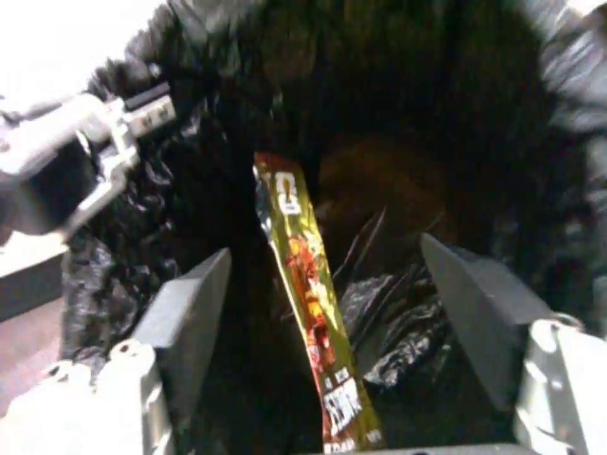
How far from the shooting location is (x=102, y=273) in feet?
0.72

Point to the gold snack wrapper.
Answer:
(310, 296)

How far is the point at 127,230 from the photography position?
9.12 inches

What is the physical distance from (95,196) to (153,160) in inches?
2.19

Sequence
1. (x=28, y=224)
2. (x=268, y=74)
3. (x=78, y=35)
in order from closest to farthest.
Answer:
(x=28, y=224) → (x=268, y=74) → (x=78, y=35)

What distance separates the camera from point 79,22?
0.41 m

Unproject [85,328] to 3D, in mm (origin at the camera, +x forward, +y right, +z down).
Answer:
(212, -149, 54)

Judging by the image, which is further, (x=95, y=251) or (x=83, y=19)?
(x=83, y=19)

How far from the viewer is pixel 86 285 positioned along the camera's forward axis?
0.21 metres

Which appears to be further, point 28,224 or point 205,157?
point 205,157

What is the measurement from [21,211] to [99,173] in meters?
0.04

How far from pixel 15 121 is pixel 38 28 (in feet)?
1.15

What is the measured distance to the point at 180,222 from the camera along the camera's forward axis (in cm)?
26.3

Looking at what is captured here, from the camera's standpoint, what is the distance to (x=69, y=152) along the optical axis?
171 mm

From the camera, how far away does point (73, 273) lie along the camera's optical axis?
209 mm

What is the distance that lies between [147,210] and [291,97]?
0.14 meters

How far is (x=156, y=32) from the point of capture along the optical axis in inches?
8.07

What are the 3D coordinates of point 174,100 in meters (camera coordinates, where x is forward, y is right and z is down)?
(0.230, -0.095, -0.069)
